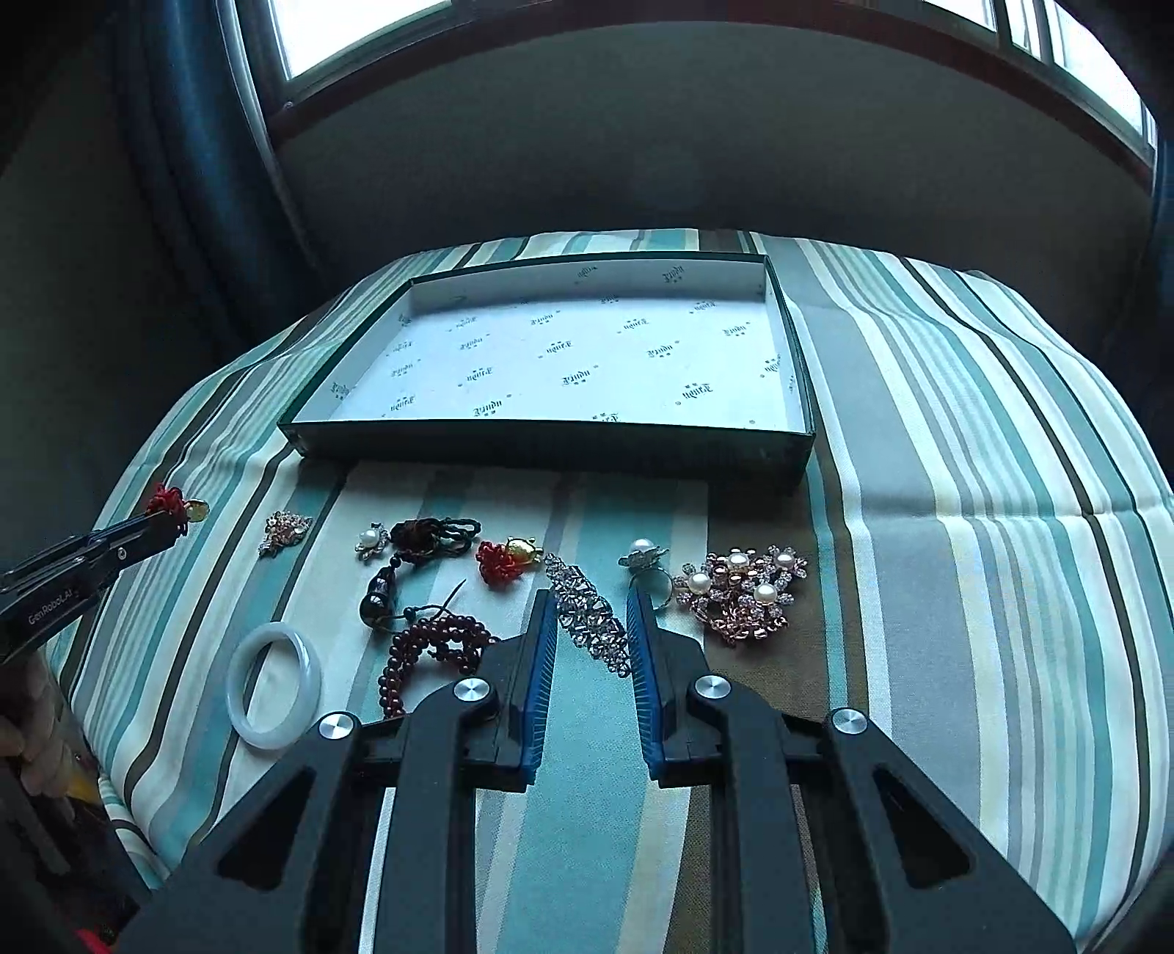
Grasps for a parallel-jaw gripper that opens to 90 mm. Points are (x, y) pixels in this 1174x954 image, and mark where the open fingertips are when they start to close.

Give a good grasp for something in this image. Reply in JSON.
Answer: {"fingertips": [[357, 638], [487, 513]]}

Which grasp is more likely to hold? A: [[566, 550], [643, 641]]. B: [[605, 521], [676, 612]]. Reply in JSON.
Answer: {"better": "B", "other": "misses"}

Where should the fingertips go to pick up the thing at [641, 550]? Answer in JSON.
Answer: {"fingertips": [[641, 531], [643, 594]]}

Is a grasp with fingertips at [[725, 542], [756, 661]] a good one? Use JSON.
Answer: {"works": true}

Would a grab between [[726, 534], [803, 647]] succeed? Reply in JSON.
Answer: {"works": true}

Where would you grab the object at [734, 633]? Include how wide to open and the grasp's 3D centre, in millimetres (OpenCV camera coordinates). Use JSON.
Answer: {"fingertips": [[719, 521], [791, 678]], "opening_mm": 77, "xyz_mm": [66, 42, 171]}

